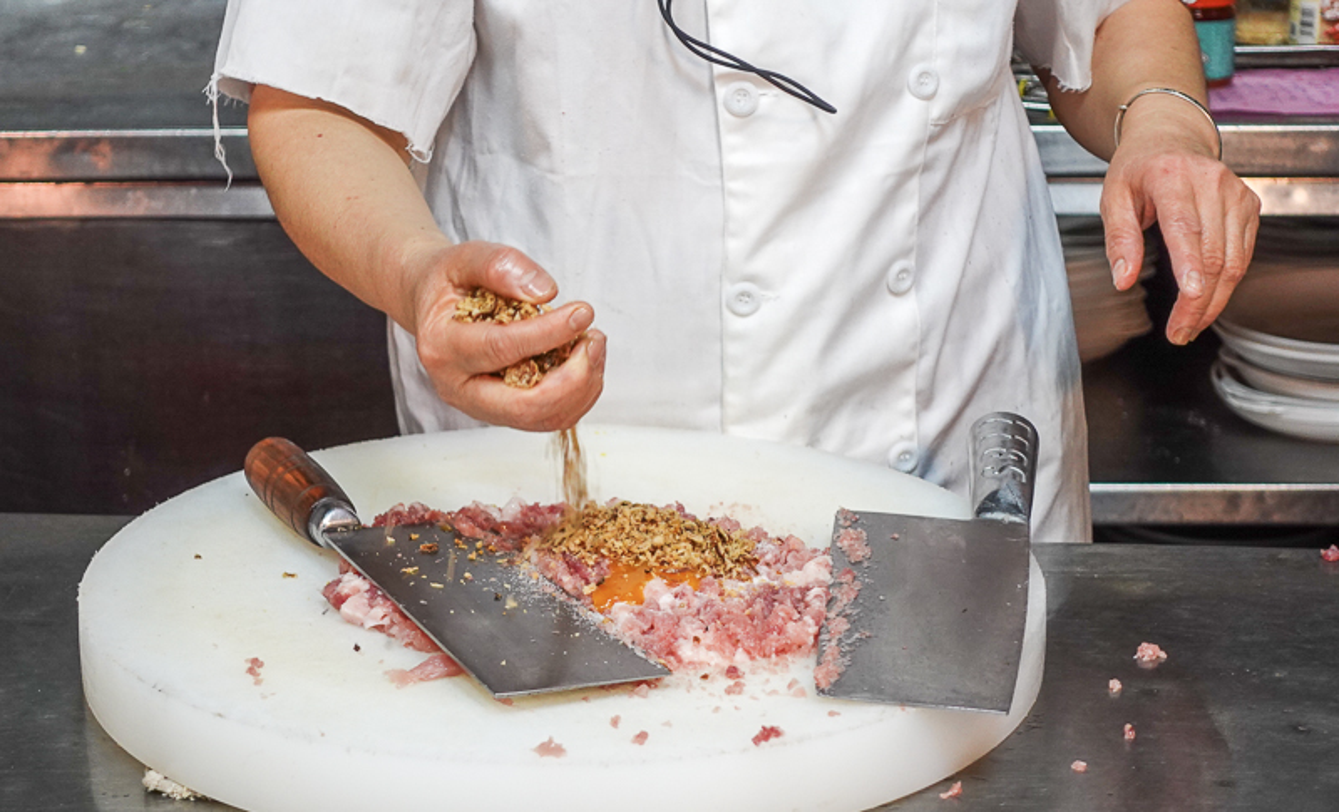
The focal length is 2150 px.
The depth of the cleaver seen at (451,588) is 3.9 ft.
